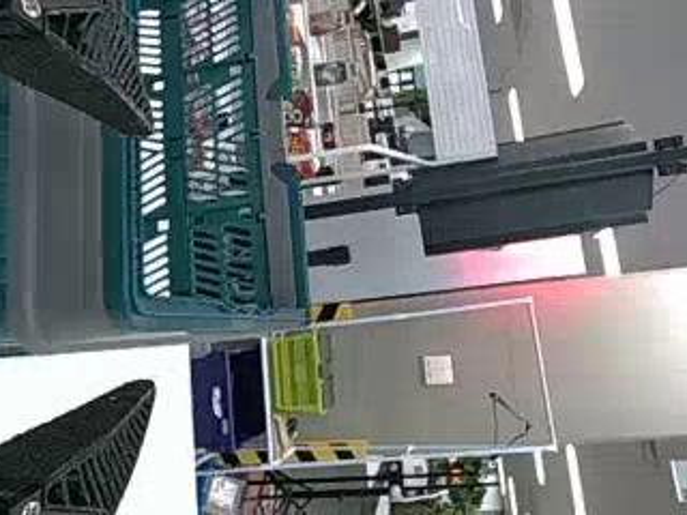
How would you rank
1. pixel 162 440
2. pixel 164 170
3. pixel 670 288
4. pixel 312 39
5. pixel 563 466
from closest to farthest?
pixel 164 170 < pixel 162 440 < pixel 312 39 < pixel 670 288 < pixel 563 466

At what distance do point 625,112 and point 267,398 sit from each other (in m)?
3.17

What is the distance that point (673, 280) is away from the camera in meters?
1.97

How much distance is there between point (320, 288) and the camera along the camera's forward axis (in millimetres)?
2329

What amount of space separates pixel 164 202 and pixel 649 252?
3.21 meters

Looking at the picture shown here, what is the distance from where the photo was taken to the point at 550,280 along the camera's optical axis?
2.11m

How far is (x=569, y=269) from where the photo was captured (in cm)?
209.9

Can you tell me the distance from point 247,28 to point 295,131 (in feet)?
3.61

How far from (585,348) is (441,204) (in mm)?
1046

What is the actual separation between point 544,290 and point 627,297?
338mm

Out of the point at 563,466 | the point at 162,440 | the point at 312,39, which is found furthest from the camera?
the point at 563,466

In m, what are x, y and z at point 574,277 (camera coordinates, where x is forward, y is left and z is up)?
(2.086, -1.034, -0.091)

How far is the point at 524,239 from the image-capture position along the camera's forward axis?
5.045ft

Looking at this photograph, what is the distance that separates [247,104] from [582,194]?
1.24 meters

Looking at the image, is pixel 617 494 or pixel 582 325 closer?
pixel 582 325

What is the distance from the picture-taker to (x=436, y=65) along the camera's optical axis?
1.58 m

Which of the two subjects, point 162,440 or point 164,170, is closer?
point 164,170

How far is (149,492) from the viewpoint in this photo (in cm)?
61.0

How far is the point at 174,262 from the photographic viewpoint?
518 mm

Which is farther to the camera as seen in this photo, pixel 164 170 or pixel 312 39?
pixel 312 39

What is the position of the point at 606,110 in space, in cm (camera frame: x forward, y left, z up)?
(358.4, -203.4, 113.9)

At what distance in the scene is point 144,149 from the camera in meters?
0.54

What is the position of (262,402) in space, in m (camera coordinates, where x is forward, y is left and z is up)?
(2.080, 0.360, -0.647)
